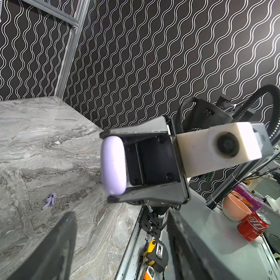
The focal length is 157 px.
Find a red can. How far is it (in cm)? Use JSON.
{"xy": [253, 226], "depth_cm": 64.4}
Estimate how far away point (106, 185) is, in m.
0.122
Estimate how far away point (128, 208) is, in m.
0.527
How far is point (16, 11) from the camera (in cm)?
58.9
